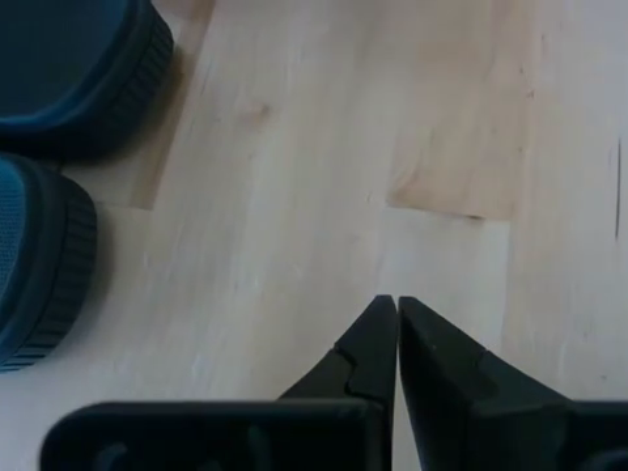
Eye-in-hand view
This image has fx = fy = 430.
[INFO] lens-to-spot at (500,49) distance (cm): 15.9
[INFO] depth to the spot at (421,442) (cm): 7.8
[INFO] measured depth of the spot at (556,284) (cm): 13.1
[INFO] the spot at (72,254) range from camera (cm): 14.3
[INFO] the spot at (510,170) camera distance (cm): 14.5
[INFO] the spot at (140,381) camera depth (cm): 15.0
